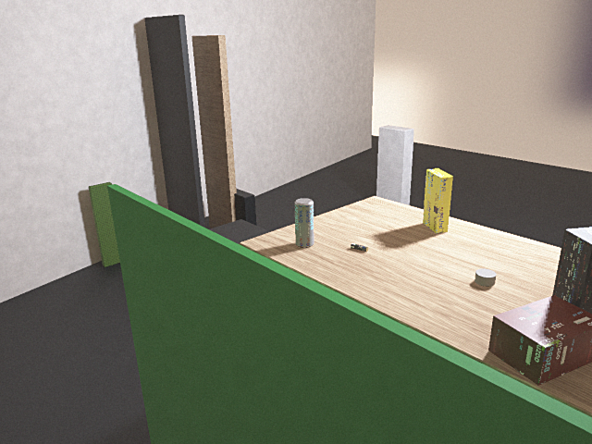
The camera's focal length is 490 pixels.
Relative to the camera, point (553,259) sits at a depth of 1.3 metres.
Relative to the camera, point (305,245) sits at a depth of 1.4 metres.
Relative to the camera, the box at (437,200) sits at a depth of 1.4 metres.
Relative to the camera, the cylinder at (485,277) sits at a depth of 1.2 metres.
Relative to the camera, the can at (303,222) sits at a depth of 1.4 metres.
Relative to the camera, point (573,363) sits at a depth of 0.9 metres.
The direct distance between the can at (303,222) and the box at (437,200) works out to 0.4 metres.
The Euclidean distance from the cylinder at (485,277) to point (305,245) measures 0.5 metres.
